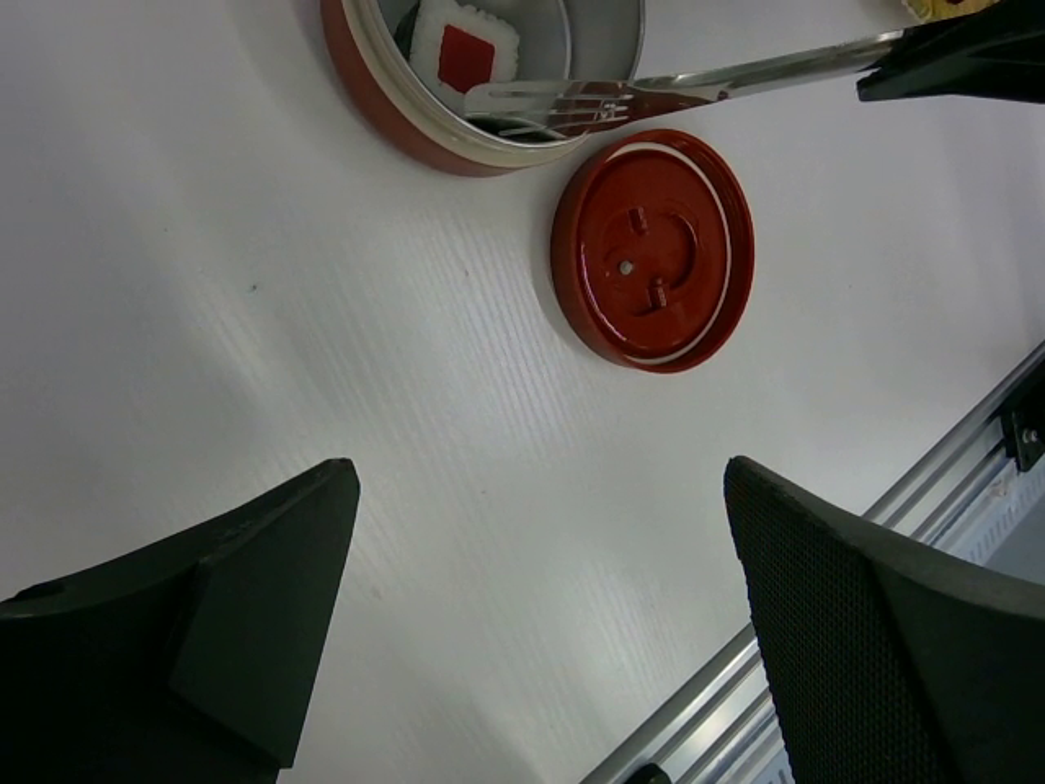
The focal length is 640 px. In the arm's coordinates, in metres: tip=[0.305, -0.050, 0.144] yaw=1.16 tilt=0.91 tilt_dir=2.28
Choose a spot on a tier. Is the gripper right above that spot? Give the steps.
Tier: at (368, 82)
Where the gripper would land: (383, 418)
Offset right in the picture: about -0.012 m
Offset up in the picture: about 0.121 m
Picture right, in the arm's axes = (cos(yaw), sin(yaw)) = (cos(1.16), sin(1.16)) = (0.399, 0.917)
Picture up, in the arm's axes = (-sin(yaw), cos(yaw)) = (-0.917, 0.399)
Move = offset right * picture right + offset up * picture up = -0.012 * (0.399, 0.917) + 0.121 * (-0.917, 0.399) = (-0.116, 0.037) m
Target = tip + move = (0.305, -0.050) + (-0.116, 0.037) = (0.189, -0.013) m
Length of the move = sqrt((-0.116)^2 + 0.037^2) = 0.122 m
Lined up (within 0.02 m)? 0.122 >= 0.02, so no
